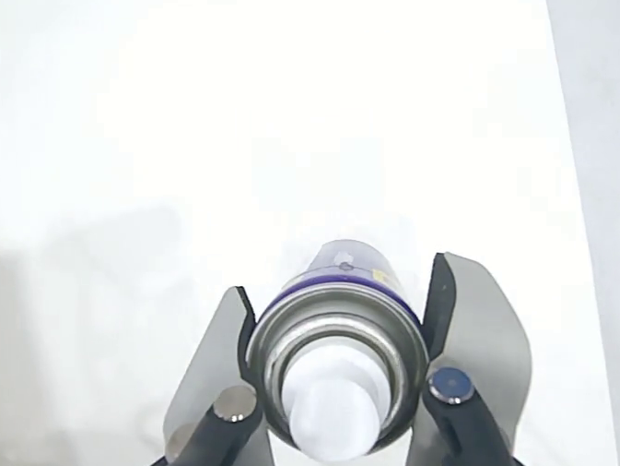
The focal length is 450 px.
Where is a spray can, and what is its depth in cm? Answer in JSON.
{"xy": [338, 350], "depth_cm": 8.9}
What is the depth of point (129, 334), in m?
0.25
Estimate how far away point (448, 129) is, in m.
0.21
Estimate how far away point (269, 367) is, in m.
0.09
